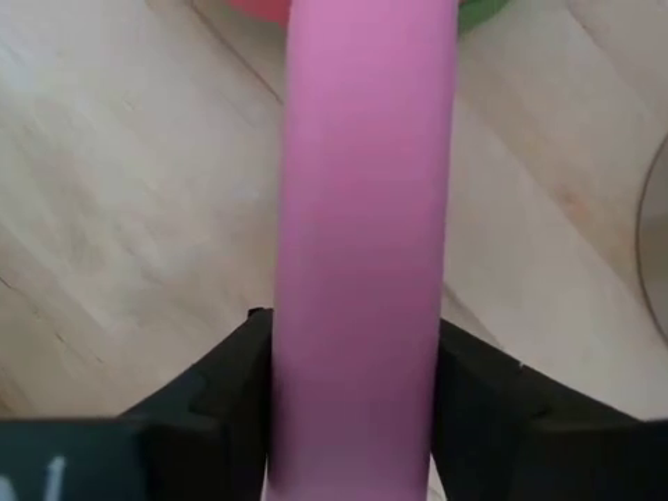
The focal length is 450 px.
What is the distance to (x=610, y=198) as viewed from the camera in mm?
160

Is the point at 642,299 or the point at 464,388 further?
the point at 642,299

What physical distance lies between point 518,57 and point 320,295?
0.12 metres

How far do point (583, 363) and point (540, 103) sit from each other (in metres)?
0.09

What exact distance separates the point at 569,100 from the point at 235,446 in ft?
0.51

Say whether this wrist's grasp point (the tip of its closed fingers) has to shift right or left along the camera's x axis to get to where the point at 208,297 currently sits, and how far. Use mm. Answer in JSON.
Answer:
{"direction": "left", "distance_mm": 44}

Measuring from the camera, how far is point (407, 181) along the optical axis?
7.7 centimetres

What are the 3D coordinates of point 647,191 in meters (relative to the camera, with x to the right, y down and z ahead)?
(0.106, -0.020, 0.158)

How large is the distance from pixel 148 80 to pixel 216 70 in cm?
2.2

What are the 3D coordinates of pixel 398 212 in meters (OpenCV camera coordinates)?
(0.011, -0.006, 0.077)

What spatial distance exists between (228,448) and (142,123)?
115 mm

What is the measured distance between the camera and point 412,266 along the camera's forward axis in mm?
78

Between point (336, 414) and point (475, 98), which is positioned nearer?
point (336, 414)

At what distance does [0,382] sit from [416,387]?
0.14 m

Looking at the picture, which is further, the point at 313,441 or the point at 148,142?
the point at 148,142

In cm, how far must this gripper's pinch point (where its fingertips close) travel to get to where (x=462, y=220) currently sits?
6.7

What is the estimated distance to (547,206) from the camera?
0.516ft

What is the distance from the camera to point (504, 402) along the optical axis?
0.216ft

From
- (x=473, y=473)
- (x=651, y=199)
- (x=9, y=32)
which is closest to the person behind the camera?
(x=473, y=473)

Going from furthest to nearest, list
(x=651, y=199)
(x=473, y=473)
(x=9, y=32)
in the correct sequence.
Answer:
(x=651, y=199) → (x=9, y=32) → (x=473, y=473)

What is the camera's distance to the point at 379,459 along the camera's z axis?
7.8 cm

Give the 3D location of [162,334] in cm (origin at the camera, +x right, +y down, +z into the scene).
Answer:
(-5.6, 2.7, 14.2)

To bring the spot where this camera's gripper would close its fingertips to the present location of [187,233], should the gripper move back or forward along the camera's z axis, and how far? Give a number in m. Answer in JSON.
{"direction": "forward", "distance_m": 0.033}

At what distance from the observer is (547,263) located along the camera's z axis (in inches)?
6.21

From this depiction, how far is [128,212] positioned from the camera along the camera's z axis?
14.0cm

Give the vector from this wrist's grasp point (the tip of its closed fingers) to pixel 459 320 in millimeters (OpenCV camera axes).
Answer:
(39, 4, 45)

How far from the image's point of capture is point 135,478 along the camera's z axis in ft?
0.12
